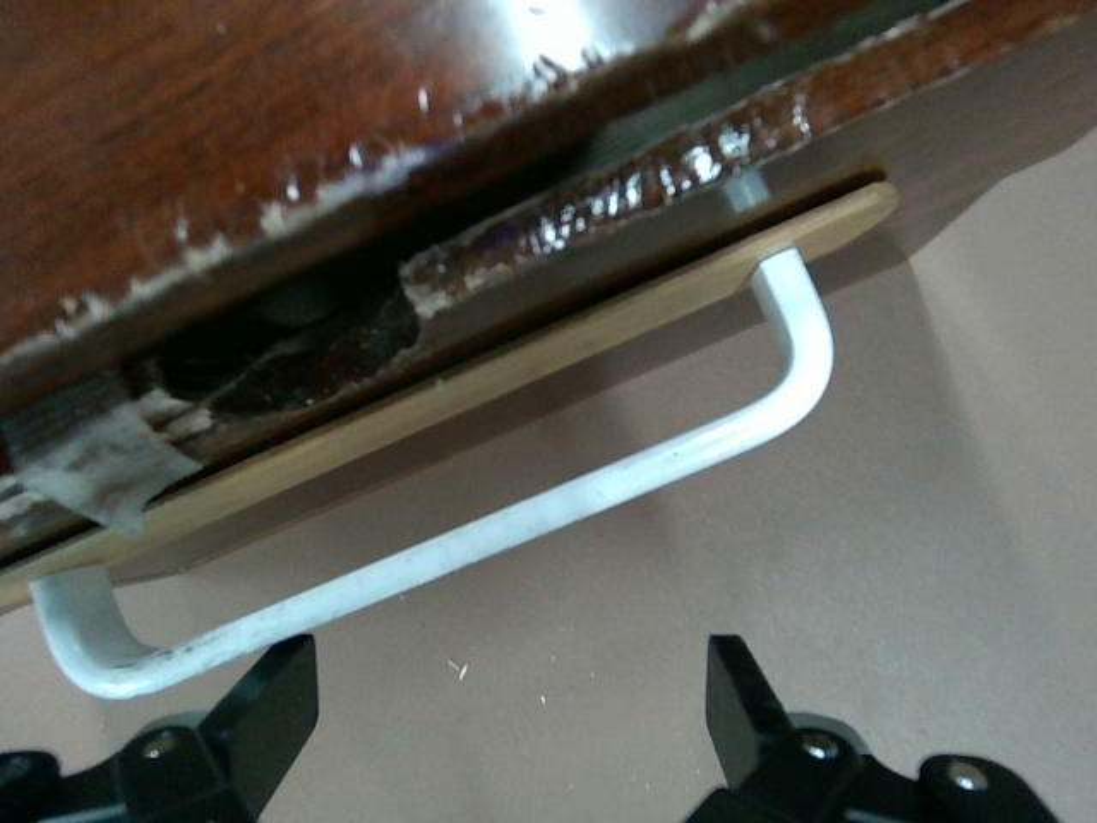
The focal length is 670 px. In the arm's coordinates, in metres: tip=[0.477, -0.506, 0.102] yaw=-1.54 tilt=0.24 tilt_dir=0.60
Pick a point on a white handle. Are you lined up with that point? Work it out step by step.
White handle: at (96, 650)
Going straight down, the gripper lands at: (565, 601)
Offset right in the image: about -0.079 m
Offset up in the image: about 0.012 m, after correcting for the viewing angle (in raw pixels, the point is below the landing spot)
Image right, in the arm's axes = (cos(yaw), sin(yaw)) = (cos(-1.54), sin(-1.54)) = (0.031, -1.000)
Image up, in the arm's axes = (-sin(yaw), cos(yaw)) = (1.000, 0.031)
Move = offset right * image right + offset up * image up = -0.079 * (0.031, -1.000) + 0.012 * (1.000, 0.031) = (0.010, 0.079) m
New position = tip + move = (0.477, -0.506) + (0.010, 0.079) = (0.487, -0.427) m
Distance to move = sqrt(0.010^2 + 0.079^2) = 0.080 m
Lined up (within 0.02 m)? 0.080 >= 0.02, so no
